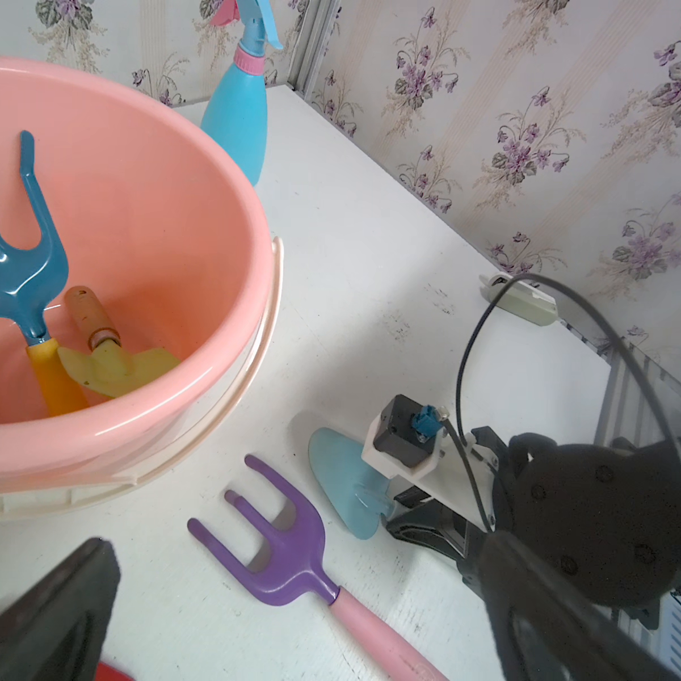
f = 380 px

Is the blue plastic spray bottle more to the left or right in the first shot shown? Left
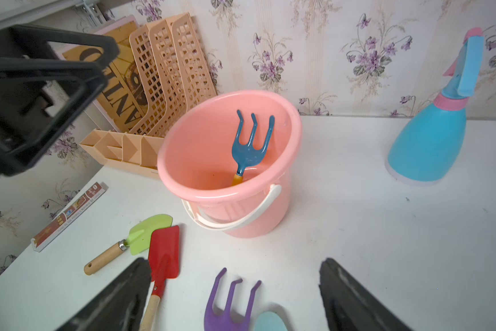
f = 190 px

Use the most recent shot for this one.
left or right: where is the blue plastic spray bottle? Right
